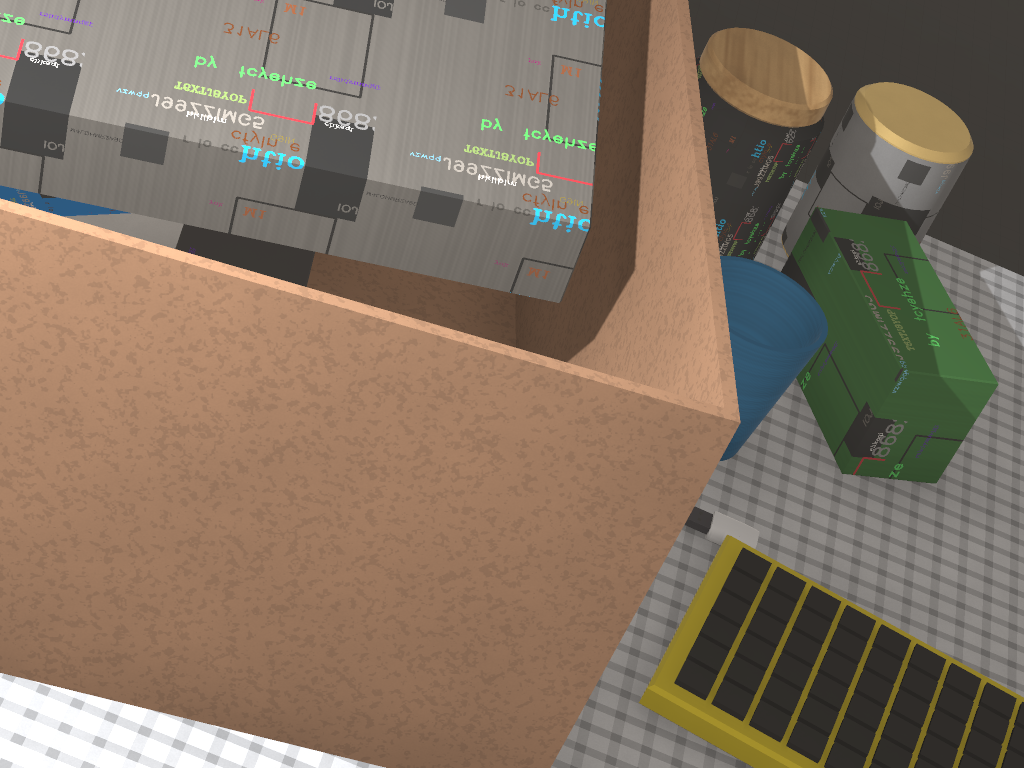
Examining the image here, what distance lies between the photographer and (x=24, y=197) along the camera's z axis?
1.149 metres

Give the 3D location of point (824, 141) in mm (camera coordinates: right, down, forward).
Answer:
(456, -354, 3527)

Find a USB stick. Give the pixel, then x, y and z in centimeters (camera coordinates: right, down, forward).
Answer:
(721,527), at (10.3, 7.1, 119.1)

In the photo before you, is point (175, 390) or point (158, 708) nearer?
point (175, 390)

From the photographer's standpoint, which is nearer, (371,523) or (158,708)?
(371,523)

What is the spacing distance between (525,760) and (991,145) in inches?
112.33

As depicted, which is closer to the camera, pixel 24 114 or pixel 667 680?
pixel 24 114

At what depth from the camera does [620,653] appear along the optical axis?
1108 mm

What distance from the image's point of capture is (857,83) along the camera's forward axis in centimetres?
370.7

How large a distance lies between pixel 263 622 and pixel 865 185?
1.810 ft

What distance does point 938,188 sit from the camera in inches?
53.87

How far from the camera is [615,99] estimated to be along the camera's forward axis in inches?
46.99

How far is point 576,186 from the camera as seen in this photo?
1.036 meters

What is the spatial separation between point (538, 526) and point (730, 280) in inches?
14.02

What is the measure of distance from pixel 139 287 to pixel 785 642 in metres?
0.415

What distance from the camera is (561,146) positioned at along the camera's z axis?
3.439 ft

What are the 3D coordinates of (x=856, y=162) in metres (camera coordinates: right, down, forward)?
(0.195, -0.125, 1.367)

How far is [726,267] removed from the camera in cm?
123.7
